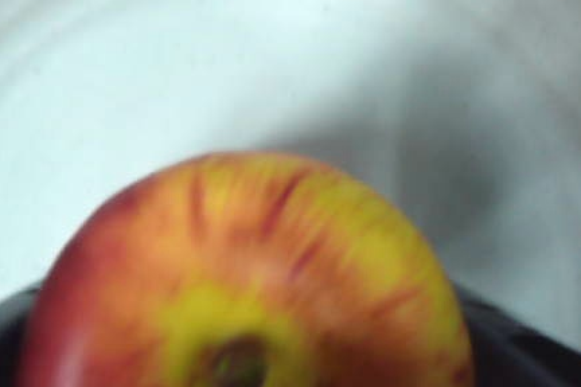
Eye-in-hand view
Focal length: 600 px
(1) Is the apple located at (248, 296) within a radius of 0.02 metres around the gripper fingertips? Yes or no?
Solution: No.
